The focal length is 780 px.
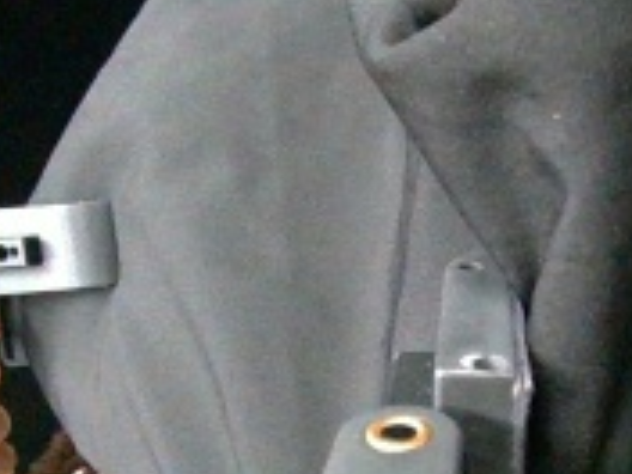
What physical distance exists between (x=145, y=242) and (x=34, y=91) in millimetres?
914

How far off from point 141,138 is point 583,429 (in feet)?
0.555

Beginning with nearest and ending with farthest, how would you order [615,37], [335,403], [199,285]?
[615,37]
[335,403]
[199,285]

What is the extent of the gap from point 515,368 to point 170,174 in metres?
0.150

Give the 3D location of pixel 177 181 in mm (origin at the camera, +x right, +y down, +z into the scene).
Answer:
(-33, -14, 210)

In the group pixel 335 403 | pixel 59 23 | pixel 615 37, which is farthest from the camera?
pixel 59 23

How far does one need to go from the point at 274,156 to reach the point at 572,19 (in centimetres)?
12.3

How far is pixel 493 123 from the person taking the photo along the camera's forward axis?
8.4 cm

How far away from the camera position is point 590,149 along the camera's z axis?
0.078 metres

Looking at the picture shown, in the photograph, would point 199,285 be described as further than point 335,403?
Yes

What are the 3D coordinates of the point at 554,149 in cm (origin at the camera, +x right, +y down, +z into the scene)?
(2.5, -0.9, 8.0)

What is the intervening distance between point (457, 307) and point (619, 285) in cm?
1.9

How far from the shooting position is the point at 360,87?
0.622 ft

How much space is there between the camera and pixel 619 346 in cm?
7.9

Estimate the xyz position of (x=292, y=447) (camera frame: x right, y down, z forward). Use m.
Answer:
(-0.004, 0.045, 0.172)

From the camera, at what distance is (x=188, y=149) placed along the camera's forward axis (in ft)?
0.689

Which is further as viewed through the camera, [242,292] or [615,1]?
[242,292]

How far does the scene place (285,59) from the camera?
0.663 ft

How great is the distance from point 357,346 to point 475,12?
0.335 ft

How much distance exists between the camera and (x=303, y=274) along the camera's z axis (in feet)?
0.602

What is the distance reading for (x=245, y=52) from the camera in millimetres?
209

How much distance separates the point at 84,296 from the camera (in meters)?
0.240
